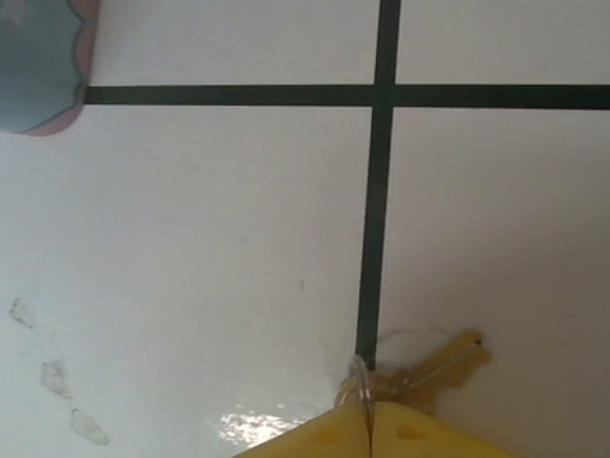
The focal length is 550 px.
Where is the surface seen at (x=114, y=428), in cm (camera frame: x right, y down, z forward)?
(-4.1, 4.3, 12.2)

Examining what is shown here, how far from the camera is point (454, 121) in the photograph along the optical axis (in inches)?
3.59

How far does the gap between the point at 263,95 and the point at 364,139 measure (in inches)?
0.87

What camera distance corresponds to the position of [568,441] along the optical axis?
0.278 ft

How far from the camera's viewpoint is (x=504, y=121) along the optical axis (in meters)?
0.088

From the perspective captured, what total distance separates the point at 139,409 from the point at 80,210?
0.045 metres

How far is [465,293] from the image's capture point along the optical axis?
0.299ft

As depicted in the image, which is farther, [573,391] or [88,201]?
[88,201]

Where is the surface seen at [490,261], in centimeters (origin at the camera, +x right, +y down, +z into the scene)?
(3.1, 0.5, 8.9)

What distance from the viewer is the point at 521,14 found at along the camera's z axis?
86 millimetres

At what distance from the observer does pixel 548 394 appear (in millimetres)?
86

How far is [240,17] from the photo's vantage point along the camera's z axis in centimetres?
10.8

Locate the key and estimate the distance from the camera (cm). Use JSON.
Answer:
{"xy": [442, 366], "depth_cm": 9.3}

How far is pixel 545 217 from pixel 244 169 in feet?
0.183

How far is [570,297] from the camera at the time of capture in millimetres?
84

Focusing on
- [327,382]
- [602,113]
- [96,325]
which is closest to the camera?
[602,113]

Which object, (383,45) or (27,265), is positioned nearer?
(383,45)

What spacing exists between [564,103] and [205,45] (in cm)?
6.8
